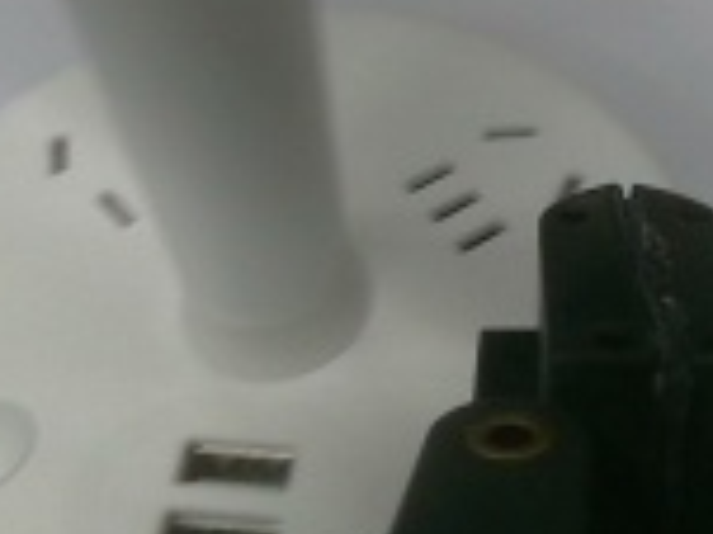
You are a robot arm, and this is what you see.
Depth-wise, which is further back, the point at (x=394, y=177) or the point at (x=653, y=366)? That's the point at (x=394, y=177).
Depth-wise, which is further back, the point at (x=276, y=248) or the point at (x=587, y=380)? That's the point at (x=276, y=248).
Depth-wise, which is further back, the point at (x=233, y=2) or the point at (x=446, y=16)? That's the point at (x=446, y=16).
